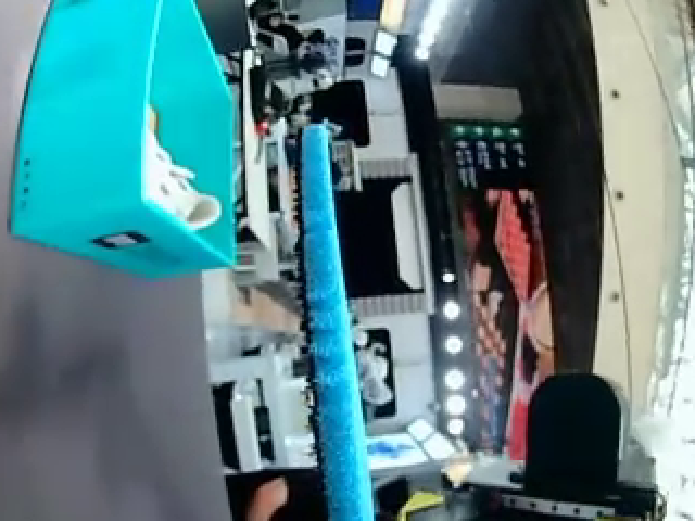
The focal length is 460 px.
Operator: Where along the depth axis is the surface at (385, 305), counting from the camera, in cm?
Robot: Close to 667.6 cm.
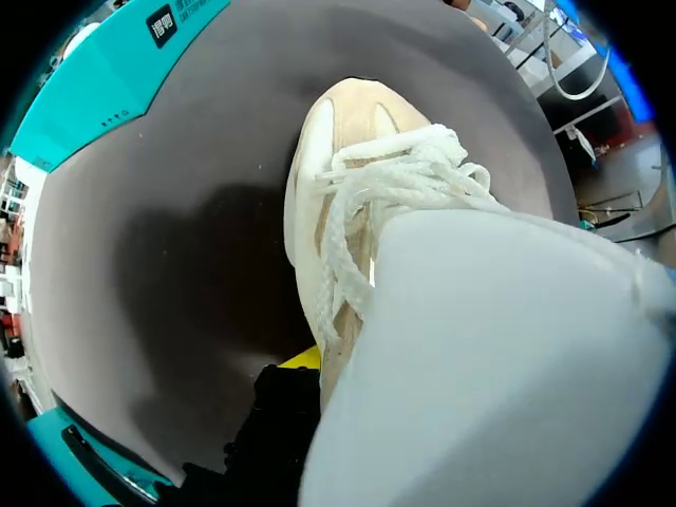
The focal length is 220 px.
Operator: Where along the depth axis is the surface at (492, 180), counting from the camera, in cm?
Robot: Close to 17.2 cm.
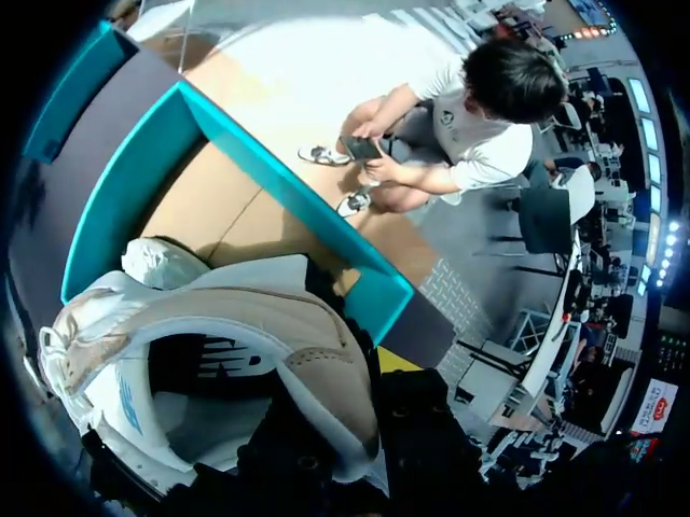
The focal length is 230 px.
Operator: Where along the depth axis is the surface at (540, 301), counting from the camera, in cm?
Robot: Close to 242.3 cm.
